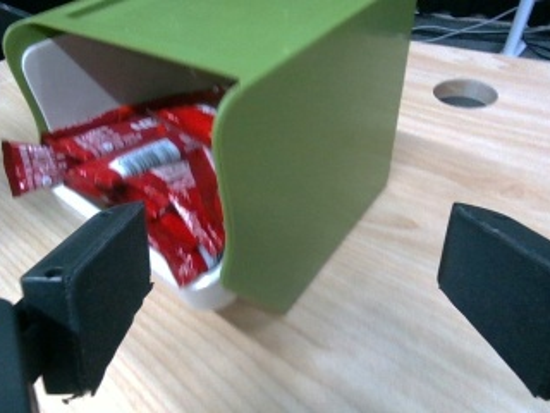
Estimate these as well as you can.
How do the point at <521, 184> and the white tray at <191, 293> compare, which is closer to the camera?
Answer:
white tray at <191, 293>
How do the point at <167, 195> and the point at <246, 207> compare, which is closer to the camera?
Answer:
point at <246, 207>
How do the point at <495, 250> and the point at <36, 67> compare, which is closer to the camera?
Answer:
point at <495, 250>
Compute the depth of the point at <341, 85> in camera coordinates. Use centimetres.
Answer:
14.7
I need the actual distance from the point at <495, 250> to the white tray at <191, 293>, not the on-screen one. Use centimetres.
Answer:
9.8
